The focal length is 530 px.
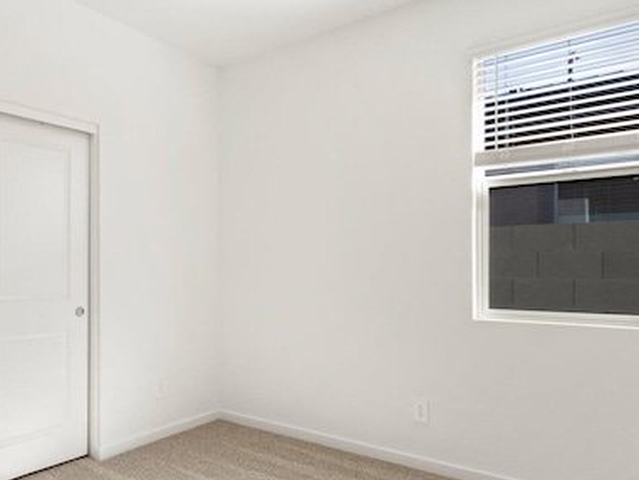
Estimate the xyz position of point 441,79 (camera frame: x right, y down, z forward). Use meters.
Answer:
(0.68, -0.91, 3.28)

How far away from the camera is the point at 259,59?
401 centimetres

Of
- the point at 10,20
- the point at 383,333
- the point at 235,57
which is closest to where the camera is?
the point at 10,20

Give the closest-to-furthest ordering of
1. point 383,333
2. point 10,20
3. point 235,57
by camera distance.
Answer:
point 10,20 → point 383,333 → point 235,57

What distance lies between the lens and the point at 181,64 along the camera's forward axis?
12.7ft

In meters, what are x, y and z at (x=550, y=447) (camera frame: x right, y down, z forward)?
(1.17, 1.07, 2.86)

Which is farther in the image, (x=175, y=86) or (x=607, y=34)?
(x=175, y=86)

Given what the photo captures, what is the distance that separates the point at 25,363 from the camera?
2.77 m

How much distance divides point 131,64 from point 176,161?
28.3 inches

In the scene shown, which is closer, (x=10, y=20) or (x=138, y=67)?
(x=10, y=20)

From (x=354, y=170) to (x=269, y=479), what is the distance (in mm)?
1978

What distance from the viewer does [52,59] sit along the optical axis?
2926 mm

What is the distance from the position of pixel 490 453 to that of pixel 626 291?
109 centimetres

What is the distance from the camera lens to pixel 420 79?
334cm

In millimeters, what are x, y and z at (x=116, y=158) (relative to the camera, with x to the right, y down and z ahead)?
(-1323, -528, 3307)

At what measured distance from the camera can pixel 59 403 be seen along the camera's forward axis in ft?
9.63

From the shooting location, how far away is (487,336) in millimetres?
3067

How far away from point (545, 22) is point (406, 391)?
7.03 feet

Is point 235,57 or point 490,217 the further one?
point 235,57

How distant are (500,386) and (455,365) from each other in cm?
26

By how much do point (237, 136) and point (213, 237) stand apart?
80cm

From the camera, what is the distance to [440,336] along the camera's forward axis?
3201 millimetres

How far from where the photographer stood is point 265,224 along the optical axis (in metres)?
3.92
